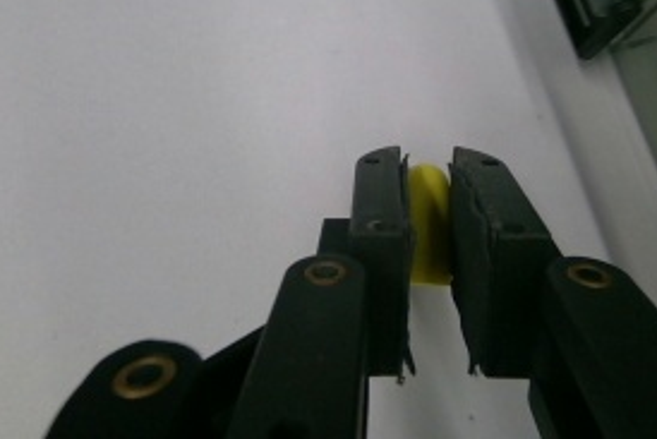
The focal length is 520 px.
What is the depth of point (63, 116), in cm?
13.4
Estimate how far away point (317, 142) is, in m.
0.13
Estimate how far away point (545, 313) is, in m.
0.06
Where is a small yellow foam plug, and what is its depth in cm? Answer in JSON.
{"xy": [428, 181], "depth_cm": 9.2}
